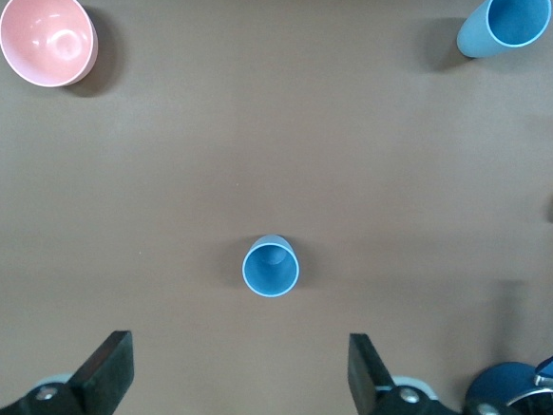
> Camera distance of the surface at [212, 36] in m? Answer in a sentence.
Its depth is about 0.558m.
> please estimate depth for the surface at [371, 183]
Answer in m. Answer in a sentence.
I'd estimate 0.593m.
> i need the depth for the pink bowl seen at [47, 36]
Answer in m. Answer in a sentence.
It's about 0.543m away.
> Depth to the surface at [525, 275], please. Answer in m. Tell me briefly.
Depth: 0.615m.
